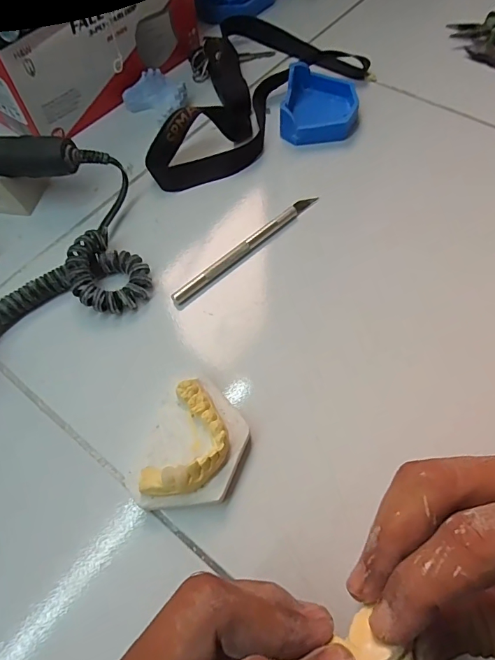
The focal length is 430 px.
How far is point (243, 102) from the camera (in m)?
0.372
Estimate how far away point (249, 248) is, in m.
0.308
